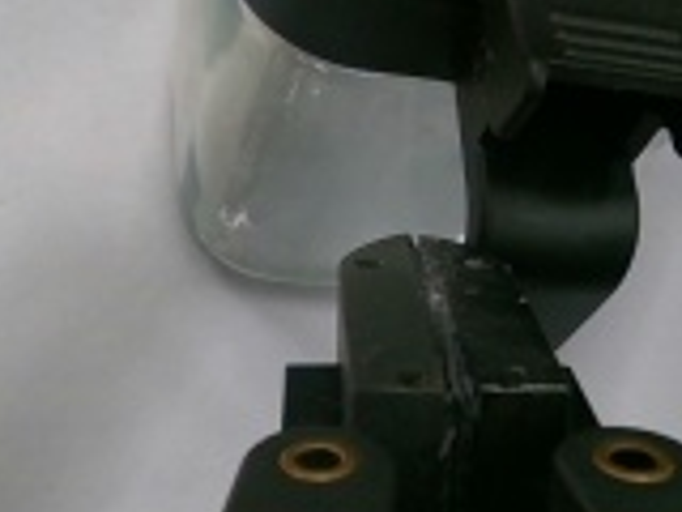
Checking the point at 151,373 against the unfolded black latch at 560,198, the farther from the camera turns out to be the point at 151,373.
Checking the point at 543,121 against the point at 270,189, the farther from the camera turns out to be the point at 270,189.
Checking the point at 390,373 against the point at 394,117, the farther from the camera turns out to be the point at 394,117.
The point at 471,108 lies at roughly 8.6 cm from the camera.
